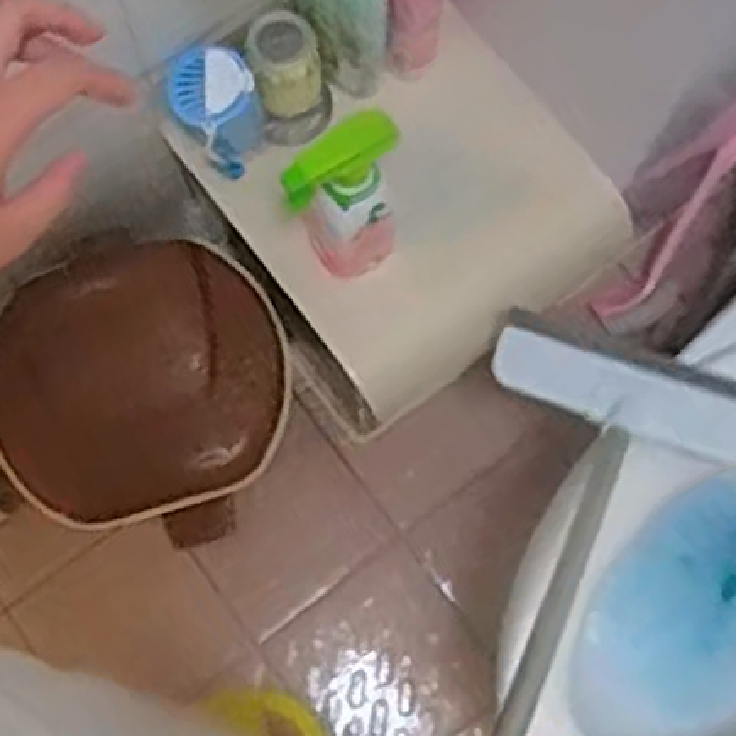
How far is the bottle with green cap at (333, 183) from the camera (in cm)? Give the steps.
Endpoints: (348, 114), (347, 280)
Actual size ≈ 13.4 cm
Size in the image = √((348 - 347)² + (280 - 114)²) = 166 px
Focal length ≈ 1180 px
Distance from the camera = focal length × actual size / size in the image = 1180 × 13.4 / 166 = 95.3 cm
